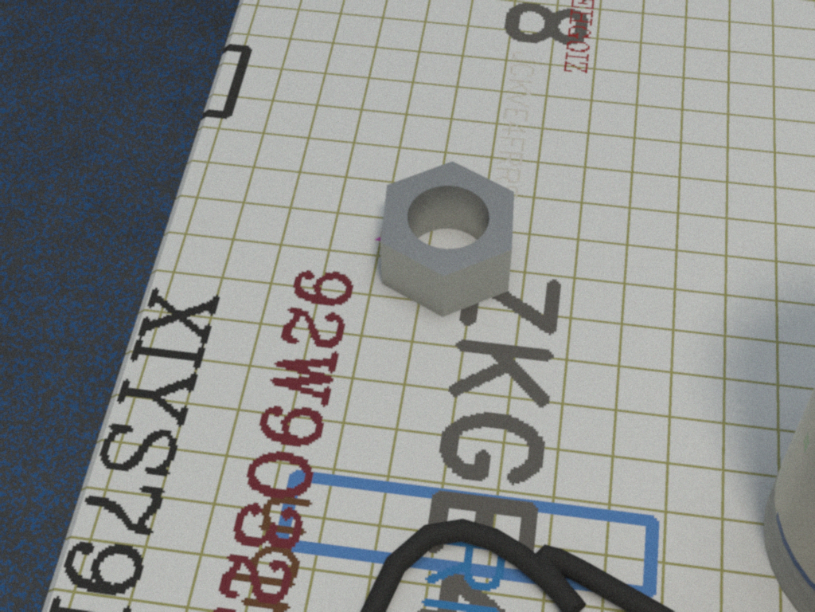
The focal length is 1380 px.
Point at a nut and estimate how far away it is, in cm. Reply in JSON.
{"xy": [452, 209], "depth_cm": 42.4}
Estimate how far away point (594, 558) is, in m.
0.365
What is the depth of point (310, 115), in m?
0.462
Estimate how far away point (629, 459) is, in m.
0.383
